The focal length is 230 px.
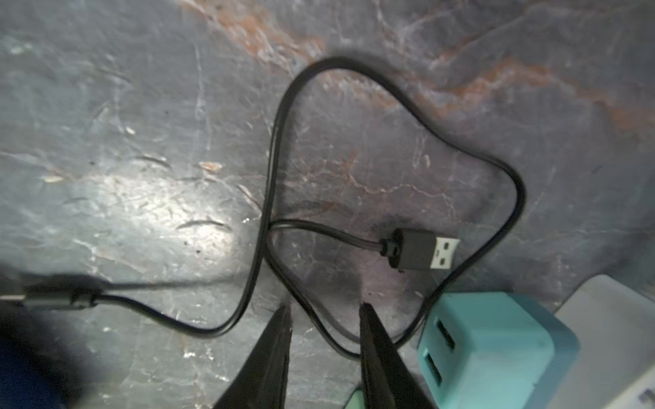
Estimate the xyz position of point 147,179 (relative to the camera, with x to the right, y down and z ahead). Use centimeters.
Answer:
(-5.8, -0.6, 7.5)

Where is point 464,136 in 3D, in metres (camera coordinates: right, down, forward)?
(0.052, -0.021, 0.083)

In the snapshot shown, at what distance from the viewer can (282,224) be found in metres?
0.084

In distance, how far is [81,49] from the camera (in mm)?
63

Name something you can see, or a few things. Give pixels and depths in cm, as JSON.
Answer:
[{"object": "teal adapter", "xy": [489, 347], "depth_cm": 8.1}]

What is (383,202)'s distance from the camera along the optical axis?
0.088m

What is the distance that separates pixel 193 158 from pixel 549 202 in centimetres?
14.1

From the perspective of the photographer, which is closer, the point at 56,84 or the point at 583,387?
the point at 56,84

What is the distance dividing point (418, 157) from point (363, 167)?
0.021 meters

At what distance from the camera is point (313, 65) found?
0.069 meters

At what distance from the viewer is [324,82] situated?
0.237 ft

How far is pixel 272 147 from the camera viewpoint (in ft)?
0.248

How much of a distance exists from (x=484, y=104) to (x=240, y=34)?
8.3 cm

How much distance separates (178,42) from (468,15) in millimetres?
87

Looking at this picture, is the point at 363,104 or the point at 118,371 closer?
the point at 363,104

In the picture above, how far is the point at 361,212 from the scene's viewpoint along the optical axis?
3.47 inches

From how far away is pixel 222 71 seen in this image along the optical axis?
6.8 cm

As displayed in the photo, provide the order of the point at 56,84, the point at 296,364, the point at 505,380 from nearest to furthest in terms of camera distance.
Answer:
the point at 56,84, the point at 505,380, the point at 296,364
